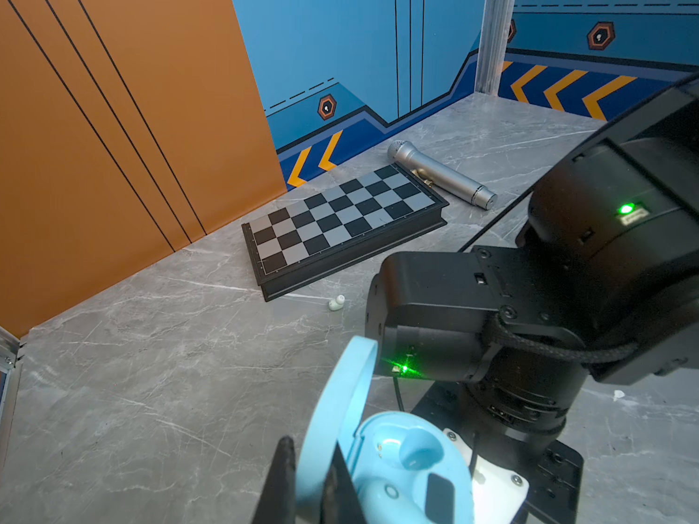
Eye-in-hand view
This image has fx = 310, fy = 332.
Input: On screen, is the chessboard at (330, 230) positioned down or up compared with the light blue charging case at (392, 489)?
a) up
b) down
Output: a) up
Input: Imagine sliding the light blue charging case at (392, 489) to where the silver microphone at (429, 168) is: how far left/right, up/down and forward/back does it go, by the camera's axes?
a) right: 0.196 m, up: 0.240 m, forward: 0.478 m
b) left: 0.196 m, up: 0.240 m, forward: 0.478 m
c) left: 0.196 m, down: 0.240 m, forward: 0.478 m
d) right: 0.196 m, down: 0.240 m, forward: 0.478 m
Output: a) right: 0.196 m, up: 0.240 m, forward: 0.478 m
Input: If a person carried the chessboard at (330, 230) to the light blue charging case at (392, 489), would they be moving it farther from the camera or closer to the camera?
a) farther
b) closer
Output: b) closer
